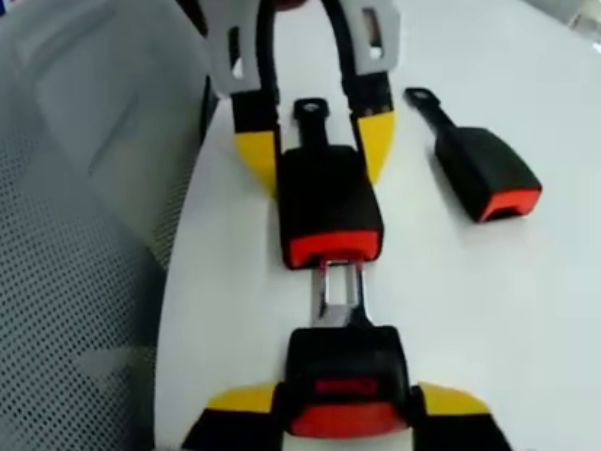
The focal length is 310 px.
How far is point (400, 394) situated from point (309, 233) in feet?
0.27

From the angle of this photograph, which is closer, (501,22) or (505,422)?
(505,422)

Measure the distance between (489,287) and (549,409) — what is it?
0.08 m

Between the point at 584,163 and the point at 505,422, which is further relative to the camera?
the point at 584,163

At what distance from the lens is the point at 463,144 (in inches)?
6.85

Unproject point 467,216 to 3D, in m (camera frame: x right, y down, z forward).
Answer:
(0.104, -0.008, 0.173)

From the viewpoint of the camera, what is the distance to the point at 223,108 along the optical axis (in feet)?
0.85

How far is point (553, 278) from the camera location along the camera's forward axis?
0.14 metres

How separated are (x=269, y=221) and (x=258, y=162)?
0.04 meters

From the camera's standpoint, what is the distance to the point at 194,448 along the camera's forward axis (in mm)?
60

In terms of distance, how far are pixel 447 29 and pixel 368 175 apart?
431 mm

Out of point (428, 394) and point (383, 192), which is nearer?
point (428, 394)

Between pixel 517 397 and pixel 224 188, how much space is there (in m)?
0.21

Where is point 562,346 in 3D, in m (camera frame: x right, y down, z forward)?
(0.147, 0.066, 0.117)

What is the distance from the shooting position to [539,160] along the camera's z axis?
20.3 centimetres

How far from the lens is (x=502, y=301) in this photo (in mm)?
139

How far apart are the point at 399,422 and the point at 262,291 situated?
9.2 cm

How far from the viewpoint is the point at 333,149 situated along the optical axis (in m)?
0.18

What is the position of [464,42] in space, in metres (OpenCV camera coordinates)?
(0.240, -0.291, 0.364)

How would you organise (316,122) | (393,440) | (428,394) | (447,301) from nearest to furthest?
(428,394) < (393,440) < (447,301) < (316,122)

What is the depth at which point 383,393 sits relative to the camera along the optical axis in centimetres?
9.9

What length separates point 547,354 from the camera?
0.382ft

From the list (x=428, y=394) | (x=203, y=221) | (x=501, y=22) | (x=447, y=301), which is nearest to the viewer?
(x=428, y=394)
